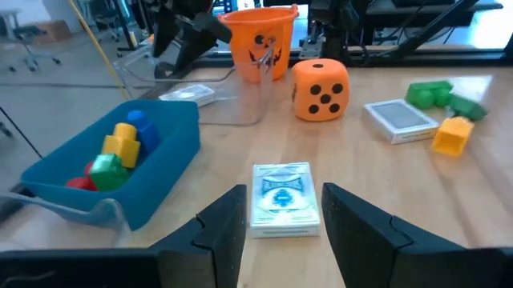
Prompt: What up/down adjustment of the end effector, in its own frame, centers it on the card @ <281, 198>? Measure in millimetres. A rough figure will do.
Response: Shift 87 millimetres down.

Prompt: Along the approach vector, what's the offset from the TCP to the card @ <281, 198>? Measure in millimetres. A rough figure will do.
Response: I'd say 137 millimetres.

